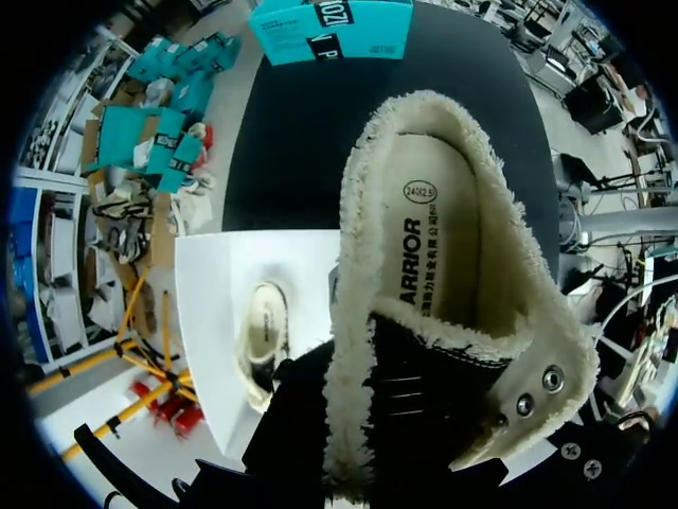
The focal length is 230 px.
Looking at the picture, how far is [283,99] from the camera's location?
337 mm

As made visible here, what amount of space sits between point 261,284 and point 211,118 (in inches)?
55.52

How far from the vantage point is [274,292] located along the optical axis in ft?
1.05

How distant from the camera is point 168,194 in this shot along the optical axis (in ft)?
3.47

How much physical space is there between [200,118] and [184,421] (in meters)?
1.89

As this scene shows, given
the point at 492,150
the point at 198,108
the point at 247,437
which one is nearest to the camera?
the point at 247,437

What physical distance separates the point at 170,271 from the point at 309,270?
137.1 cm

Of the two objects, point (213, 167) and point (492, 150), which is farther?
point (213, 167)

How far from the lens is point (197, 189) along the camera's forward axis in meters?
1.06

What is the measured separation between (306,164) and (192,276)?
0.25 meters

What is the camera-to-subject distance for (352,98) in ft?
1.09

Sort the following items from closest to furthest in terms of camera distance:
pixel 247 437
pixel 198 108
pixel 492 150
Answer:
1. pixel 247 437
2. pixel 492 150
3. pixel 198 108

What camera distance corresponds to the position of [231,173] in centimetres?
34.8

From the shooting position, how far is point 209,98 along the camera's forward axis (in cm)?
102.1

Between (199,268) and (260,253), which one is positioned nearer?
(199,268)

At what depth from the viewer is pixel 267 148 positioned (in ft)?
1.13

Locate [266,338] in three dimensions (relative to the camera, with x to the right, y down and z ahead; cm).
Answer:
(-12.0, 12.0, 31.4)

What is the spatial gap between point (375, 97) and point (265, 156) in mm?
230

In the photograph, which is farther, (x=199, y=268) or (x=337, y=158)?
(x=337, y=158)

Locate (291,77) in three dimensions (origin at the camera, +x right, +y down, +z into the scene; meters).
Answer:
(-0.108, -0.370, 0.334)

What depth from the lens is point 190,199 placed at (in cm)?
106.2

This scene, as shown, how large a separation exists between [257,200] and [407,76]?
384mm

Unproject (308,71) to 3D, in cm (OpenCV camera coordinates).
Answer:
(-7.3, -38.5, 33.2)
